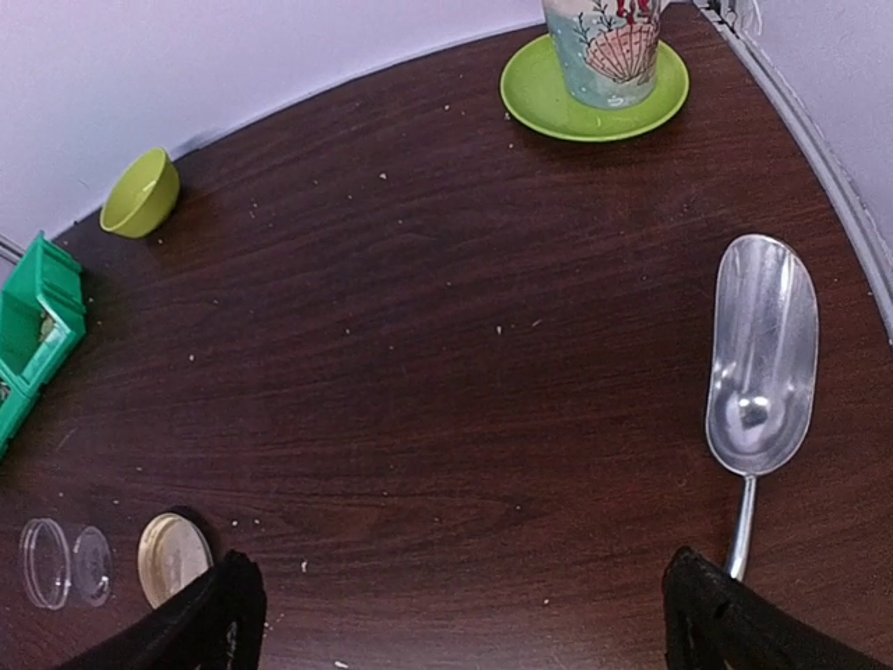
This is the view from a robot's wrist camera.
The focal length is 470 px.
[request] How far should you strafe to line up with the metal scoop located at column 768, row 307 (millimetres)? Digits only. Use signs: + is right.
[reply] +148
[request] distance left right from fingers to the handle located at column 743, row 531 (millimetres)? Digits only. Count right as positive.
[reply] +145
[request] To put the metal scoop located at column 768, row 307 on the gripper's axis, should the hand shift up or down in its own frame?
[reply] up
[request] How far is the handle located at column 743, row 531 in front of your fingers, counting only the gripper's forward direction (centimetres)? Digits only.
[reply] 7.6
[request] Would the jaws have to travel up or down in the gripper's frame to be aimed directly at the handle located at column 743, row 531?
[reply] down
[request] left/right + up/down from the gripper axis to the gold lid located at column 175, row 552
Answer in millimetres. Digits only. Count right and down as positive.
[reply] -219, +189
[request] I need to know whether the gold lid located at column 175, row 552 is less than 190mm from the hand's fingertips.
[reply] no
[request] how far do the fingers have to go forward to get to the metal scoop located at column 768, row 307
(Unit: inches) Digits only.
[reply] 4.7
